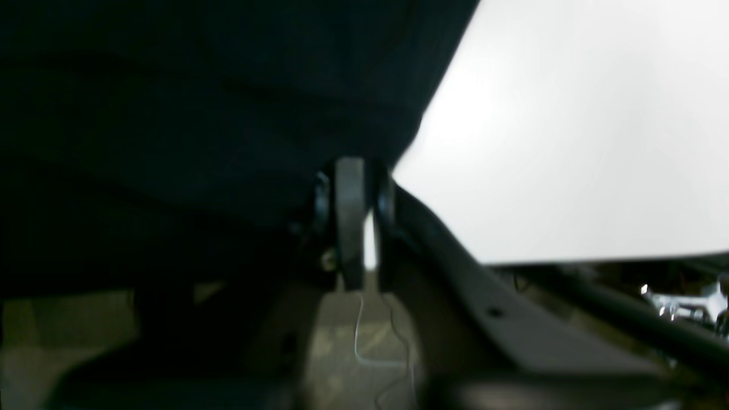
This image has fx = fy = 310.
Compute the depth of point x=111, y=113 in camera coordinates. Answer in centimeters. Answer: 12.1 centimeters
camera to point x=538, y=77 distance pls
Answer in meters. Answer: 0.164 meters
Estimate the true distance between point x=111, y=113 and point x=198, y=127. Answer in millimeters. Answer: 32 millimeters
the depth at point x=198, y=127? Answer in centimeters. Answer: 12.8 centimeters
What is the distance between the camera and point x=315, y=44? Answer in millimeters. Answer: 133 millimeters
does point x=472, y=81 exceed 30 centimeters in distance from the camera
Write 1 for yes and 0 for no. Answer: 0
